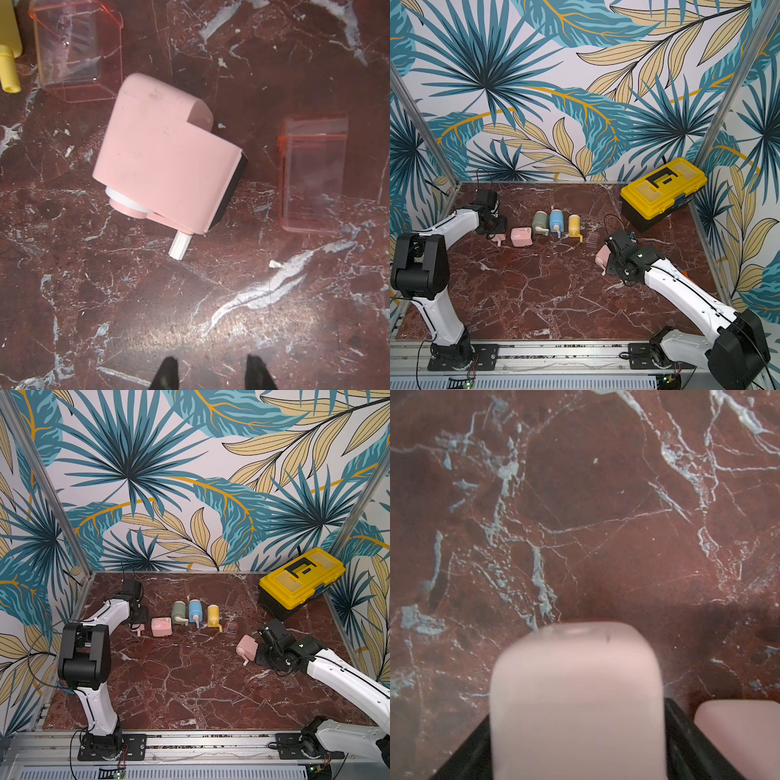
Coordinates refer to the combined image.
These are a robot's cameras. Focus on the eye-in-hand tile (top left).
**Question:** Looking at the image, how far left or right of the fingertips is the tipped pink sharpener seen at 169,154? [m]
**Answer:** It comes to 0.024 meters to the left.

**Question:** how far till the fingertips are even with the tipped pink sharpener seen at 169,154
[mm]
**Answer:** Approximately 83 millimeters.

